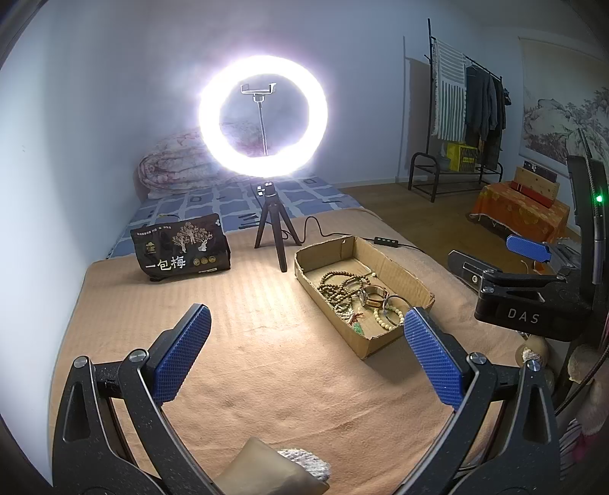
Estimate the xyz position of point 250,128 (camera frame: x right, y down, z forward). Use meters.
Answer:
(-0.288, -0.587, 1.109)

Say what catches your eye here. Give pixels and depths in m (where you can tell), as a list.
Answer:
- cream bead bracelet (390, 325)
- shallow cardboard box (403, 272): 0.437 m
- small tripod (276, 223): 0.535 m
- black snack bag (180, 248): 0.491 m

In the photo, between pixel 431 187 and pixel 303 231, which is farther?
pixel 431 187

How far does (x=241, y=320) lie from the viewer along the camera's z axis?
411mm

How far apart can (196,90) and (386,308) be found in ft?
5.200

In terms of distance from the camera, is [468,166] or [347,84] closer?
[347,84]

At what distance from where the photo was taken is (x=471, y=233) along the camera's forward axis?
1.328 metres

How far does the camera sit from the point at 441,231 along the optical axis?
53.39 inches

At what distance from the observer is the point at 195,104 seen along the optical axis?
1217 mm

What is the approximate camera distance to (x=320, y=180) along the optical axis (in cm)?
120.4

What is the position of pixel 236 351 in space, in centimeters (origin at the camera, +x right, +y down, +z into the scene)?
(-11.5, 18.6, 34.9)

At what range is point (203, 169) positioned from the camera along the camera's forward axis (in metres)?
1.112

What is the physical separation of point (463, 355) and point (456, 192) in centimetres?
252.8

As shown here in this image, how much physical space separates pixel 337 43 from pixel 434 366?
2074 mm

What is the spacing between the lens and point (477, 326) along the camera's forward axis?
355 millimetres

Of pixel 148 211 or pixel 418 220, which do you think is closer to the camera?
pixel 148 211

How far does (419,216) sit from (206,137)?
5.022 ft

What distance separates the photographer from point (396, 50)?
1.514m
